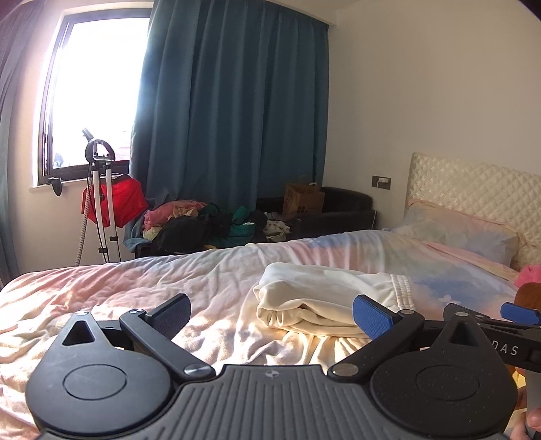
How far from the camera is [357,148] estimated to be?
6.269 feet

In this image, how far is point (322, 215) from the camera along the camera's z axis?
1.534 meters

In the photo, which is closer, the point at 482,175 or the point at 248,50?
the point at 482,175

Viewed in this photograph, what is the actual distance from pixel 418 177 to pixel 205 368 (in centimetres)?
166.9

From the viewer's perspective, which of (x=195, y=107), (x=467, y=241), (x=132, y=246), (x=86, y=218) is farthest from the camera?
(x=195, y=107)

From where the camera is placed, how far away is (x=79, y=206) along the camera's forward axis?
1410 mm

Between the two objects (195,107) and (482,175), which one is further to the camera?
(195,107)

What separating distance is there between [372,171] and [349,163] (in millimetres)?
262

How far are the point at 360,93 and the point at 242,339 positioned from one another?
6.685 ft

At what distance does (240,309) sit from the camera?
58.2 cm

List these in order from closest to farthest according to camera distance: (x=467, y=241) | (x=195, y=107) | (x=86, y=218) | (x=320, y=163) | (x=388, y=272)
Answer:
(x=388, y=272) < (x=467, y=241) < (x=86, y=218) < (x=195, y=107) < (x=320, y=163)

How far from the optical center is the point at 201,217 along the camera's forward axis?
1.386 metres

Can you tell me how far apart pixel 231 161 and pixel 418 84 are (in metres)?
1.509

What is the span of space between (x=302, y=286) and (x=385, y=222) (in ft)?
4.679

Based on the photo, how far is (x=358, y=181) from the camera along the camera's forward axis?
1.958m

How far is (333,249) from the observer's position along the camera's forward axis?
3.158ft

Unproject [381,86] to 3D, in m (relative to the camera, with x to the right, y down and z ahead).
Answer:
(0.830, -1.149, 1.555)

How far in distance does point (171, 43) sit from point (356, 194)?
1866 mm

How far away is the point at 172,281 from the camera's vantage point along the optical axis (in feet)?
2.199

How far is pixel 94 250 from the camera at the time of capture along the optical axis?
152.9 centimetres

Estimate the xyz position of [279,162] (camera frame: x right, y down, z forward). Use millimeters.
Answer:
(48, -624, 2083)

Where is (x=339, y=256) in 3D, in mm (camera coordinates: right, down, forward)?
(243, 72, 907)

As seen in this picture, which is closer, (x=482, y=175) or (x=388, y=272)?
(x=388, y=272)
